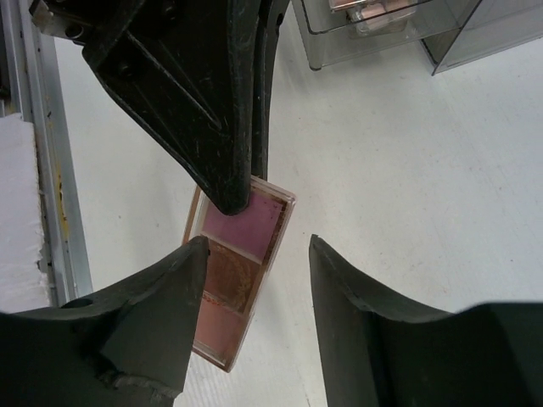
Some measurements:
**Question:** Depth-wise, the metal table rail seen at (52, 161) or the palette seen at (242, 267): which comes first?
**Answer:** the palette

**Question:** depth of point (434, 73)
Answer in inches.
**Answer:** 13.5 in

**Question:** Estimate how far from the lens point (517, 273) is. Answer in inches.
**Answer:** 11.4 in

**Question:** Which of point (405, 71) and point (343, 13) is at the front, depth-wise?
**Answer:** point (343, 13)

